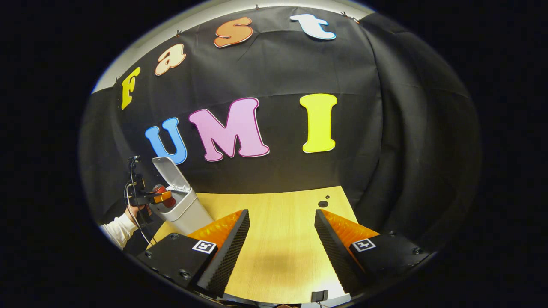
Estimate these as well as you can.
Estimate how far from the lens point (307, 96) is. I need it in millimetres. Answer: roughly 495 millimetres
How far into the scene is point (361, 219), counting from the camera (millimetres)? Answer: roughly 698 millimetres
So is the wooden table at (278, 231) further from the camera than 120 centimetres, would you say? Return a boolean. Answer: false
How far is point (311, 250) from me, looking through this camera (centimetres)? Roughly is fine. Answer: roughly 40 centimetres
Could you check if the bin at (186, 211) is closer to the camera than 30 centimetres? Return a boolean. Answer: false
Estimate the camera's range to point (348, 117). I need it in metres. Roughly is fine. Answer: roughly 0.52 metres
